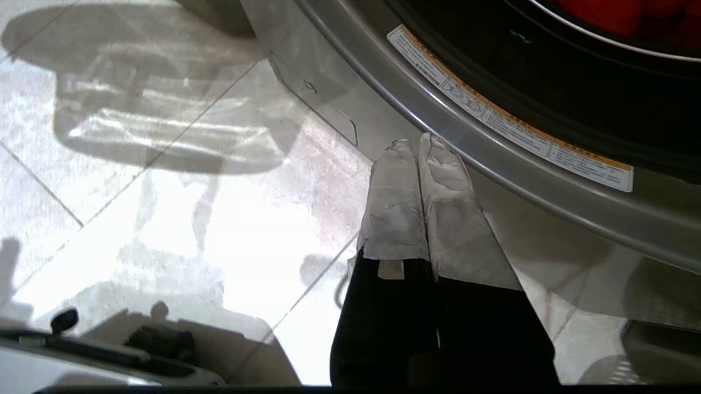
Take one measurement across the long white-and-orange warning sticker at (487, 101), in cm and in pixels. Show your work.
Physical size ≈ 24.7 cm
Edge pixels: (387, 40), (631, 190)
Apparent size = √((631 - 387)² + (190 - 40)²) = 286 px
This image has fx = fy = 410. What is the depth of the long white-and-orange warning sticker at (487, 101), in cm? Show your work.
Depth = focal length × physical size / apparent size = 410 × 24.7 / 286 = 35.4 cm
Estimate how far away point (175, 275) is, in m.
0.64
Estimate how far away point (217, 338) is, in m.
0.61
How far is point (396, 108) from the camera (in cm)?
40.5
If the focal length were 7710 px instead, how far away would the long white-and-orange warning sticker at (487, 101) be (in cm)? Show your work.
Depth = focal length × physical size / apparent size = 7710 × 24.7 / 286 = 665.9 cm
